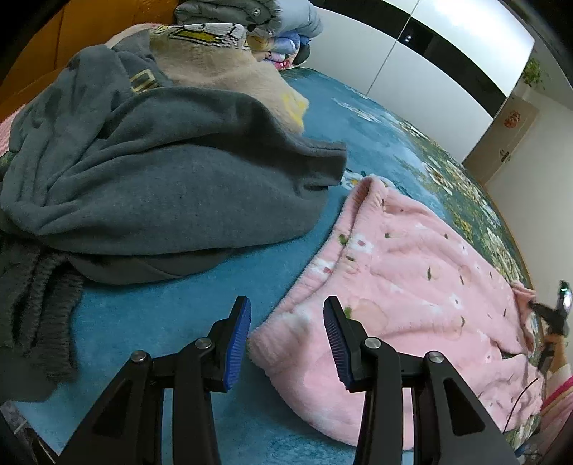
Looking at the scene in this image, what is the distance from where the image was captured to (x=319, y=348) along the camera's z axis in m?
0.133

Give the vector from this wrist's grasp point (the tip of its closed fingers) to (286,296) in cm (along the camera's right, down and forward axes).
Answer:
(0.2, 0.9, 5.7)

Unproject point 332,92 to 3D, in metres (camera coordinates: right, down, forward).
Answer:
(0.218, -0.698, 0.804)

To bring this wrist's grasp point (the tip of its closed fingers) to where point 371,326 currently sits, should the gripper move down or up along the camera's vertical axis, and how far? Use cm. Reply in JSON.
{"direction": "down", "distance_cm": 3.1}

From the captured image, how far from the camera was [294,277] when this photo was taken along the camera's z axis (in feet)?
0.688

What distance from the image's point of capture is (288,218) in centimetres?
21.6

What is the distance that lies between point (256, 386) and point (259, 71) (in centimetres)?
32.9

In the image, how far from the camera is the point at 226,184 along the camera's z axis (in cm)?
16.4

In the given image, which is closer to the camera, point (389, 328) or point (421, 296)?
point (389, 328)

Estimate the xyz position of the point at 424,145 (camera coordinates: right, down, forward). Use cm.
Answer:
(68.3, -49.3, 83.5)

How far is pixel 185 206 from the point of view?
0.468 ft

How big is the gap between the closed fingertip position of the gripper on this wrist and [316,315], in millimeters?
29

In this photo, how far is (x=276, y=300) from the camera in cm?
18.9

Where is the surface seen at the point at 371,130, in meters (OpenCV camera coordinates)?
(0.287, -0.384, 0.613)

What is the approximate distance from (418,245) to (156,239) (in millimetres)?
313

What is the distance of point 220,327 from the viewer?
0.090m

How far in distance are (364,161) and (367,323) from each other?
0.376 meters

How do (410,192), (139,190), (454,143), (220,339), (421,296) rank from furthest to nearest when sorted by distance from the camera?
(454,143) > (410,192) > (421,296) > (139,190) > (220,339)

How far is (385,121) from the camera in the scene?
31.51 inches

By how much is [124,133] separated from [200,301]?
0.487 ft

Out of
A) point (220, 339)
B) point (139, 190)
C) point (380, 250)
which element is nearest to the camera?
point (220, 339)

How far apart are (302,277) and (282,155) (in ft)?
0.404

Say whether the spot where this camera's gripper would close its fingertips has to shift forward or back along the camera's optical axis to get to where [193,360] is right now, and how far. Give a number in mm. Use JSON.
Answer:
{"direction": "back", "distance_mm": 65}

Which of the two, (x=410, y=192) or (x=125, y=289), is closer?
(x=125, y=289)

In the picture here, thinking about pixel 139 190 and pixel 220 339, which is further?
pixel 139 190

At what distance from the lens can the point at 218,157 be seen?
0.547 ft

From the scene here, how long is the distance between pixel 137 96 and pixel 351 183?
13.12 inches
